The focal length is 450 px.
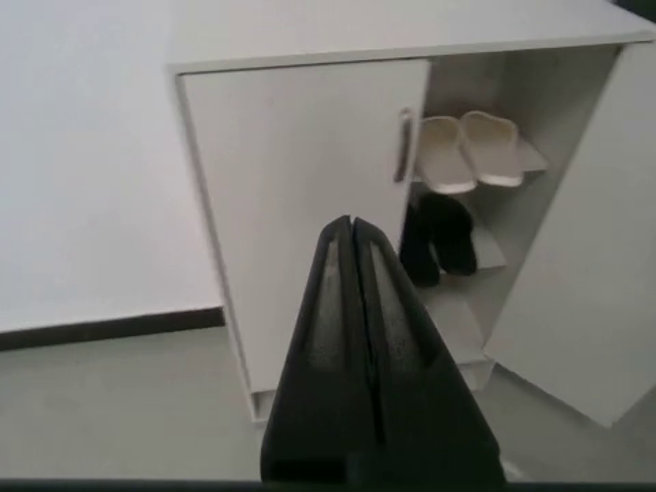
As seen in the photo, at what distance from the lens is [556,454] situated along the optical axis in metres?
0.858

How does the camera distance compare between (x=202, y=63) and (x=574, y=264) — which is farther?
(x=574, y=264)

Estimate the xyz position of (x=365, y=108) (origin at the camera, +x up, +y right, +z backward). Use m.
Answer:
(0.130, 0.035, -0.427)

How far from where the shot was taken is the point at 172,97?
378 millimetres

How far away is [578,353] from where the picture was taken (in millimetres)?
699

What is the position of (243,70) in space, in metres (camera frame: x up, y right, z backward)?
(0.149, -0.072, -0.381)

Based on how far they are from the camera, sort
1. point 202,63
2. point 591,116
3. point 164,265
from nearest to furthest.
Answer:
point 202,63 < point 591,116 < point 164,265

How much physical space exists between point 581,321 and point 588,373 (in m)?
0.106

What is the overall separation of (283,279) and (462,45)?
0.330 metres

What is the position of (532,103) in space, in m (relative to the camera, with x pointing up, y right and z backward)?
(0.201, 0.286, -0.642)

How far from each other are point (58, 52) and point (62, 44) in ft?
0.043

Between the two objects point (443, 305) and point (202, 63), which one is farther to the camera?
point (443, 305)

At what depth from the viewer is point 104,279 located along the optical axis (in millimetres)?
872

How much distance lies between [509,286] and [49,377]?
3.026ft

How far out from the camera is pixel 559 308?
0.675m

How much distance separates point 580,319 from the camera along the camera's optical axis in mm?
662

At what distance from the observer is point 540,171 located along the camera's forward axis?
2.091 feet

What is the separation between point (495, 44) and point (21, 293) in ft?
3.017

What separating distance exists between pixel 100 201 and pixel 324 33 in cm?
52.5

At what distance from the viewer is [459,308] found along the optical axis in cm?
91.8

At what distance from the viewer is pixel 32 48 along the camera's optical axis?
577 mm

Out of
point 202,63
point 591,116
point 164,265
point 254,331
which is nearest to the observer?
point 202,63

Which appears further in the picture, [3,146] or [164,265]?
[164,265]
